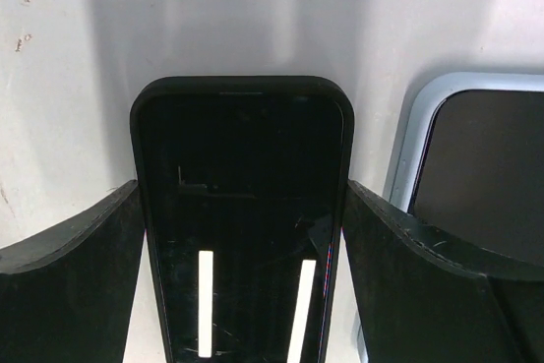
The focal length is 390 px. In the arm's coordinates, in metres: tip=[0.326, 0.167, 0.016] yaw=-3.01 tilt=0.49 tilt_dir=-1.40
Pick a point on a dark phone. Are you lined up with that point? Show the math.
Dark phone: at (487, 182)
Going straight down, the gripper lands at: (245, 190)
Offset right in the image ~ 0.091 m
Offset up in the image ~ 0.004 m
Image right, in the arm's axes = (cos(yaw), sin(yaw)) = (cos(-3.01), sin(-3.01)) = (-0.991, -0.131)
Image up, in the arm's axes = (-sin(yaw), cos(yaw)) = (0.131, -0.991)
Move = offset right * image right + offset up * image up = 0.091 * (-0.991, -0.131) + 0.004 * (0.131, -0.991) = (-0.090, -0.016) m
Goal = tip + move = (0.326, 0.167) + (-0.090, -0.016) = (0.236, 0.151) m
Distance to move = sqrt((-0.090)**2 + (-0.016)**2) = 0.091 m
Lined up (within 0.02 m)? 0.091 >= 0.02, so no
